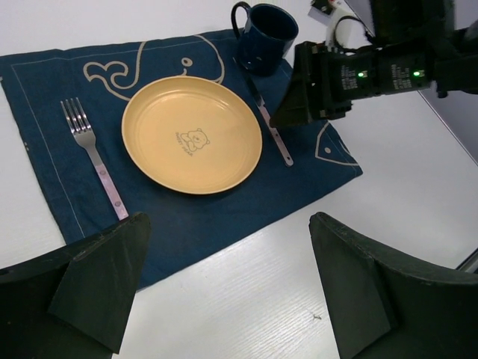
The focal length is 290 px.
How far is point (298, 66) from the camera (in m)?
0.378
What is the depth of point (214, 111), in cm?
46.2
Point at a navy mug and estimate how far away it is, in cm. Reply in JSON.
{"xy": [267, 37], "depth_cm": 46.3}
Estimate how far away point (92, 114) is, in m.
0.402
